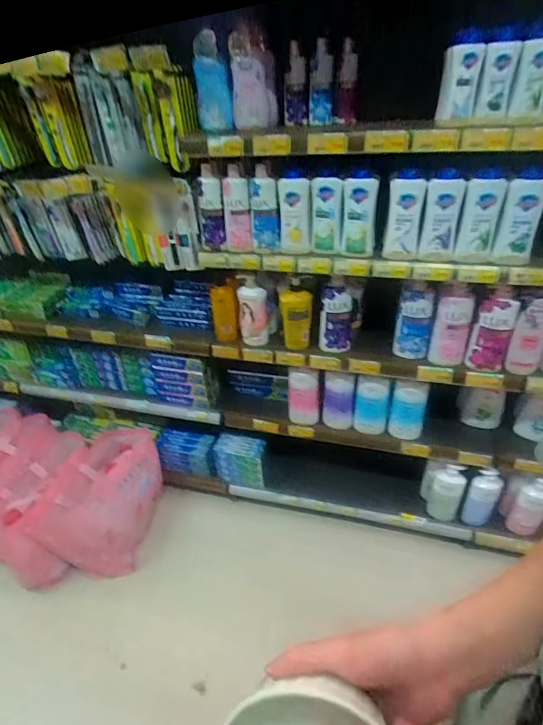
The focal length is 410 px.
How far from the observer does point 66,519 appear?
1333mm

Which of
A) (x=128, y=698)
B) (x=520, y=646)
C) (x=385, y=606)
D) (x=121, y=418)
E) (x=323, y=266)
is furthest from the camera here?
(x=121, y=418)

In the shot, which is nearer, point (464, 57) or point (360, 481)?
point (464, 57)

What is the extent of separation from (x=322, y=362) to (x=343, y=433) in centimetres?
30.2

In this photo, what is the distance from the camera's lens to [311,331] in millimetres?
1205

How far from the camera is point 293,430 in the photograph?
4.723 feet

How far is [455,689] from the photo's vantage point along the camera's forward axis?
291 millimetres

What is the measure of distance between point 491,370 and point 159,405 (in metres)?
1.132

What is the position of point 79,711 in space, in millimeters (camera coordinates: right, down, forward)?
(-556, 1011, 1184)

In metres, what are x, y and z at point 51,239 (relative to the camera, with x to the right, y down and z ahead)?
(-0.725, -0.405, 1.350)

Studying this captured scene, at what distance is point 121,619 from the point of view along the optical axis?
4.476 ft

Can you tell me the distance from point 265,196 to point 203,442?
991mm

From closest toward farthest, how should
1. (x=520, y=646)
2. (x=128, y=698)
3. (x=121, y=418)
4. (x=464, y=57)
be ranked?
(x=520, y=646) → (x=464, y=57) → (x=128, y=698) → (x=121, y=418)

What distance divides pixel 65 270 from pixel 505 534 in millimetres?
1889

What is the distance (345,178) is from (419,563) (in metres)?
1.349

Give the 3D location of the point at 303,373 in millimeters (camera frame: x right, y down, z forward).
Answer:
(99, 33, 1276)

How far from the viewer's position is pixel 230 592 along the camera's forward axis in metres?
1.511

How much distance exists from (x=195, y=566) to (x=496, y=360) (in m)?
1.244

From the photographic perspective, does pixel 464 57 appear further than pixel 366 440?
No

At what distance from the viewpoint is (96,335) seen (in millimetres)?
1437

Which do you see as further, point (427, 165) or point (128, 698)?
point (128, 698)

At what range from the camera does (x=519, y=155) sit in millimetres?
814

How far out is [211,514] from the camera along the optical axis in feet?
5.341
